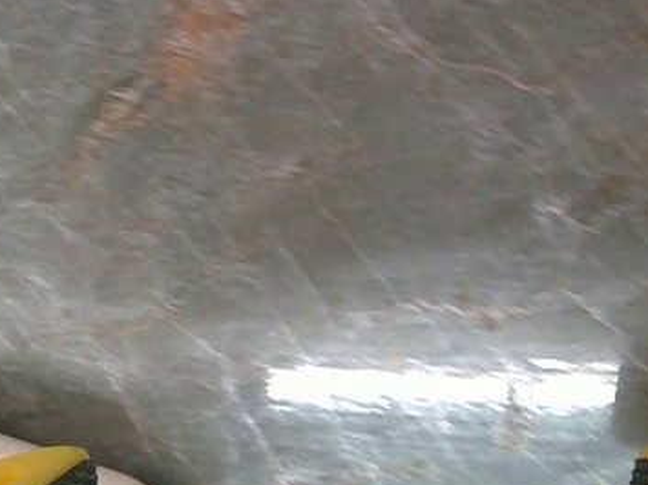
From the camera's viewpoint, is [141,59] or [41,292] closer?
[141,59]

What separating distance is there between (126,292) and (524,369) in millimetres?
62

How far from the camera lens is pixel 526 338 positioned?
97 millimetres

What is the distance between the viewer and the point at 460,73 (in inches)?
3.39

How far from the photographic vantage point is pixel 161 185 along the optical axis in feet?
0.345

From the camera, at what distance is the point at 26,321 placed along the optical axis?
12.4 cm

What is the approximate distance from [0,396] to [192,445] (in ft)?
0.125

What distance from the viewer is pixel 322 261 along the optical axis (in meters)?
0.102

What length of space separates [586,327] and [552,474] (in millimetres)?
25

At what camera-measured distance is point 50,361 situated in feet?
0.413

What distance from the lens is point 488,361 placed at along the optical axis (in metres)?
0.101

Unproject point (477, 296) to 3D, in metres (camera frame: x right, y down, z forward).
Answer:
(0.021, 0.007, 0.097)

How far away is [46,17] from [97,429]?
0.071 meters

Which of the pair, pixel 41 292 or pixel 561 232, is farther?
pixel 41 292

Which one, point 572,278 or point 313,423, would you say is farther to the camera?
point 313,423

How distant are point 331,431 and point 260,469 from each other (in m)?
0.016

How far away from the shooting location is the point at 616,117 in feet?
0.271

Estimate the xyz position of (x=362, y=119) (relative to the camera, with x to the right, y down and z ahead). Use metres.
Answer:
(0.005, -0.016, 0.092)

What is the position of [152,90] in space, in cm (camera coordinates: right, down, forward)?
(-2.4, -2.1, 10.0)

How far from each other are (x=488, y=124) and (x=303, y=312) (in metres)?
0.039

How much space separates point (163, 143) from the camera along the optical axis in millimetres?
102
